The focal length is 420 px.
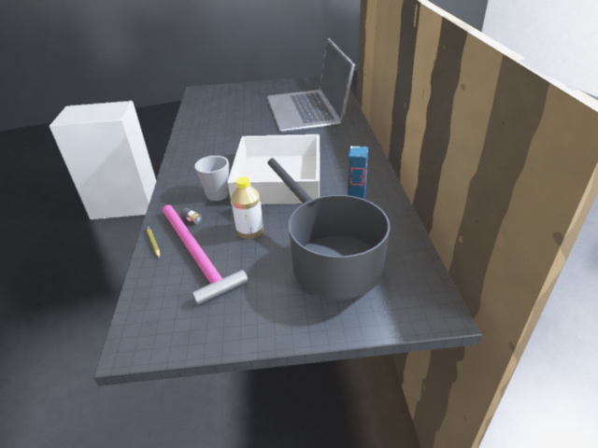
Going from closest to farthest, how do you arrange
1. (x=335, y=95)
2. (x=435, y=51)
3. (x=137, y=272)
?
(x=137, y=272) → (x=435, y=51) → (x=335, y=95)

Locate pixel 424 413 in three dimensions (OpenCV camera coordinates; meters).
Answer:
(0.404, 0.611, 1.366)

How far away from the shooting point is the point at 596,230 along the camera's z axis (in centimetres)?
228.8

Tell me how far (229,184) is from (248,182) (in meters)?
0.156

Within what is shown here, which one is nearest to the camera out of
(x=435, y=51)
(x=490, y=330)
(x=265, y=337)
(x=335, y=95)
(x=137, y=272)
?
(x=265, y=337)

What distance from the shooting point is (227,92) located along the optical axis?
5.739 ft

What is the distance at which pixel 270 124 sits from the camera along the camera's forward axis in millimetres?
1490

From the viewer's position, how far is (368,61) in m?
1.659

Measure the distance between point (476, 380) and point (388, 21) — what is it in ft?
3.559

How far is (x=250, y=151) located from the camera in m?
1.294

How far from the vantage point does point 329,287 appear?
82.2cm

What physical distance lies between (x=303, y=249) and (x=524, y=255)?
1.254 feet

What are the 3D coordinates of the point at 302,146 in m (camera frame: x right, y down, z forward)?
(0.010, -0.234, 1.276)

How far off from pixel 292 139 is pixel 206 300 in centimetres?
60.7

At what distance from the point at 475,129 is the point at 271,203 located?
20.26 inches

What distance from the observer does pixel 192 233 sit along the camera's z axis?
102.5 centimetres

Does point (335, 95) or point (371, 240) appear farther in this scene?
point (335, 95)

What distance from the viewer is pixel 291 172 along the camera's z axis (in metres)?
1.224

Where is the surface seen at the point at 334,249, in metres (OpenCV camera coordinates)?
(0.080, 0.057, 0.950)

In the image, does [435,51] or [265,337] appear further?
[435,51]

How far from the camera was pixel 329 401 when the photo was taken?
1.587 meters

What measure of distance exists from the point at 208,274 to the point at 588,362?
1600 millimetres
